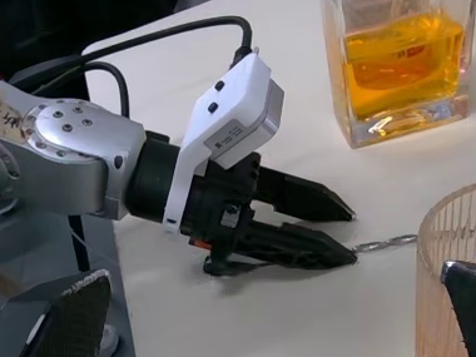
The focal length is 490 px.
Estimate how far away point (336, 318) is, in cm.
27.6
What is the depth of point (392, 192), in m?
0.332
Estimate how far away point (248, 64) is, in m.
0.238
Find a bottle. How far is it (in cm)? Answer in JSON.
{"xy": [397, 6], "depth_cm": 31.4}
